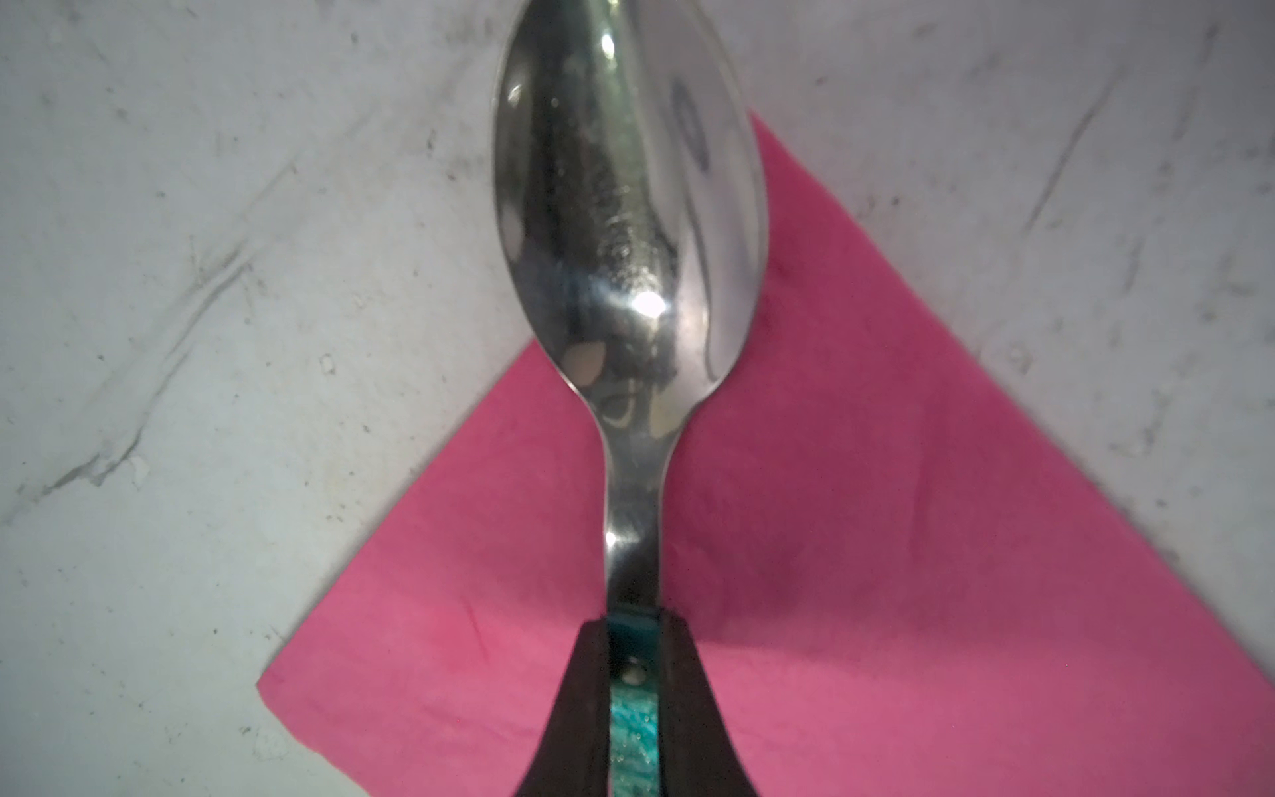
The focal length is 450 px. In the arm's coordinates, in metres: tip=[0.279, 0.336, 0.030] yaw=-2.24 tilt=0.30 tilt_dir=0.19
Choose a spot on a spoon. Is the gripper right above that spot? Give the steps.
Spoon: pixel (628, 228)
Spot straight below the gripper: (624, 641)
Error right in the image ≈ 0.001 m
Error up in the image ≈ 0.077 m
Image right, in the arm's axes = (cos(yaw), sin(yaw)) = (cos(-2.24), sin(-2.24)) = (-0.620, -0.784)
Image up, in the arm's axes = (-sin(yaw), cos(yaw)) = (0.784, -0.620)
Move = error right × image right + error up × image up = 0.001 × (-0.620, -0.784) + 0.077 × (0.784, -0.620) = (0.060, -0.049) m
Goal = tip + move = (0.279, 0.336) + (0.060, -0.049) = (0.339, 0.287) m
Distance to move = √(0.060² + (-0.049)²) = 0.077 m
Lined up (within 0.02 m)? 0.077 ≥ 0.02, so no
